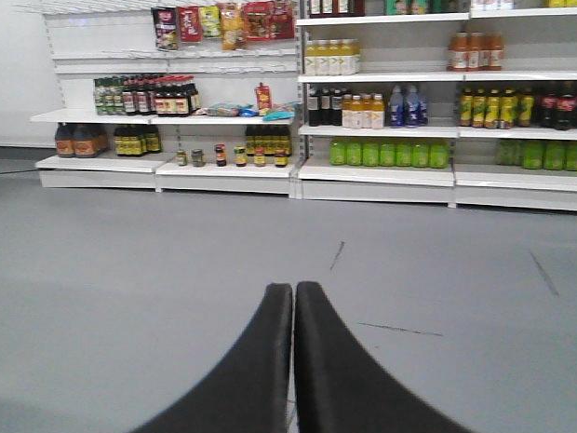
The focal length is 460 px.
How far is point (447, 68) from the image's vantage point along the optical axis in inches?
101.93

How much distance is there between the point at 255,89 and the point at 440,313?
6.161 feet

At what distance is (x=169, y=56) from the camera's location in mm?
3023

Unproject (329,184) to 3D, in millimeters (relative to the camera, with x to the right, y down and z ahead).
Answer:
(243, -186, 2701)

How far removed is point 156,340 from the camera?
1610mm

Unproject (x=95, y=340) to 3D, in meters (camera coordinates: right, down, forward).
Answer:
(-0.667, 0.428, 1.624)

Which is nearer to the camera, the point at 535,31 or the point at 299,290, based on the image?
the point at 299,290

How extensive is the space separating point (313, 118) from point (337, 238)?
85.4 cm

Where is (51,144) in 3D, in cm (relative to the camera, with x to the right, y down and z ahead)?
(-183.1, -55.6, 358.8)

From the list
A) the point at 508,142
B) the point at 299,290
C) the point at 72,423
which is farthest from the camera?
the point at 508,142

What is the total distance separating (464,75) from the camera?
94.08 inches

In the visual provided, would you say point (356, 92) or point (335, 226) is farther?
point (356, 92)

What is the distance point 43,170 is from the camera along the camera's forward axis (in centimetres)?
315.2

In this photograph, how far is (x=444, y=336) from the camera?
1.566 metres

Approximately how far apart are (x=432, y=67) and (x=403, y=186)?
0.728 m

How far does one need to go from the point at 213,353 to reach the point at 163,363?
159 mm

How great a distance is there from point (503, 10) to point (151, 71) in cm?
216.7

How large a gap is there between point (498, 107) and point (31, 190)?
2953 mm

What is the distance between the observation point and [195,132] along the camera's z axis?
3.192m

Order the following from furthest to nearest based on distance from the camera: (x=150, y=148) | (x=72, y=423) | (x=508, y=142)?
1. (x=150, y=148)
2. (x=508, y=142)
3. (x=72, y=423)

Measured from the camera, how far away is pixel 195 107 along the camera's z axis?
9.821ft

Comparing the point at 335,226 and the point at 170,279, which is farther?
the point at 335,226

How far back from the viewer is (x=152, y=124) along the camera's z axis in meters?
3.220
